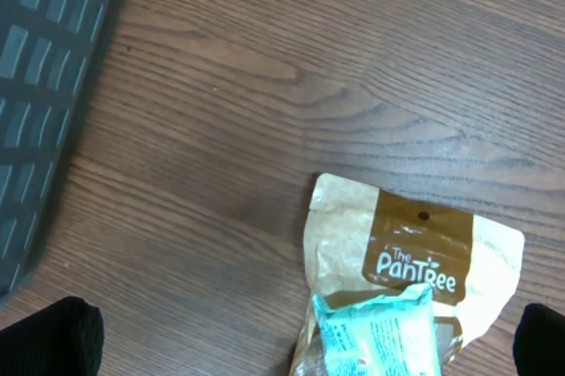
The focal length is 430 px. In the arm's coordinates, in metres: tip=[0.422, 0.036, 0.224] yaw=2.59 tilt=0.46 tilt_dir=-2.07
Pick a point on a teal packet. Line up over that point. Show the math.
Teal packet: pixel (378, 340)
Spot straight below the gripper: (308, 221)
Gap right in the picture ≈ 0.043 m
Gap up in the picture ≈ -0.071 m
Picture right, in the arm's axes = (cos(yaw), sin(yaw)) = (cos(2.59), sin(2.59)) = (-0.852, 0.524)
Picture up, in the arm's axes = (-sin(yaw), cos(yaw)) = (-0.524, -0.852)
Move = gap right · picture right + gap up · picture up = 0.043 · (-0.852, 0.524) + (-0.071) · (-0.524, -0.852) = (0.001, 0.083) m
Target = tip + move = (0.422, 0.036) + (0.001, 0.083) = (0.423, 0.119) m
Distance to move = √(0.001² + 0.083²) = 0.083 m
Lined up before moving (within 0.02 m)? 0.083 ≥ 0.02, so no
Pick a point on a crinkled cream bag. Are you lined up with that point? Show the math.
Crinkled cream bag: pixel (387, 241)
Spot straight below the gripper: (308, 221)
Gap right in the picture ≈ 0.052 m
Gap up in the picture ≈ -0.012 m
Picture right, in the arm's axes = (cos(yaw), sin(yaw)) = (cos(2.59), sin(2.59)) = (-0.852, 0.524)
Picture up, in the arm's axes = (-sin(yaw), cos(yaw)) = (-0.524, -0.852)
Move = gap right · picture right + gap up · picture up = 0.052 · (-0.852, 0.524) + (-0.012) · (-0.524, -0.852) = (-0.038, 0.037) m
Target = tip + move = (0.422, 0.036) + (-0.038, 0.037) = (0.384, 0.073) m
Distance to move = √((-0.038)² + 0.037²) = 0.053 m
Lined up (within 0.02 m)? 0.053 ≥ 0.02, so no
